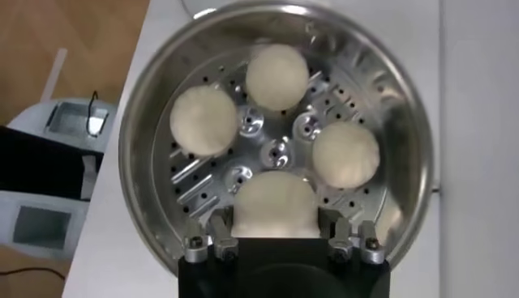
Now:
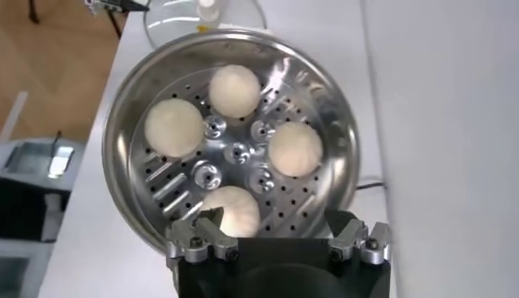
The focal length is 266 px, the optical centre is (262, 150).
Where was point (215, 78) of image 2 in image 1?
[255, 60]
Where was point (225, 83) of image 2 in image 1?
[266, 68]
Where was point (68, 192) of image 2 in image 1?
[101, 156]
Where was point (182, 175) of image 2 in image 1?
[211, 176]
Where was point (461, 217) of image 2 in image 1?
out of view
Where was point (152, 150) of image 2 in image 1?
[178, 145]
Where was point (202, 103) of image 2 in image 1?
[237, 89]
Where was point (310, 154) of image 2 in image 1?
[363, 163]
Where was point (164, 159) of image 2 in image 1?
[191, 156]
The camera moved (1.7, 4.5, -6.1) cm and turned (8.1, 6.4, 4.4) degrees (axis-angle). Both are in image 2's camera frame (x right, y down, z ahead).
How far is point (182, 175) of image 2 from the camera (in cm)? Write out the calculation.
In image 1: (211, 176)
Lens distortion: small
Without the rotation = (211, 176) rotated by (-8.1, -6.4, -4.4) degrees = (181, 221)
Shift in y = 221 - 175 = 46 px
Pixels from centre = 221 - 150 = 71 px
Depth = (focal length * move down - pixels from centre * move ahead) / shift = (266 * 4.5 - 71 * (-6.1)) / 46 = (1197 - (-433.1)) / 46 = 1630.1 / 46 = 35.4 cm
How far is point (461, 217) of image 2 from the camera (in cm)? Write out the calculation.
In image 1: out of view, so can't triangulate
Estimated depth: about 37.7 cm
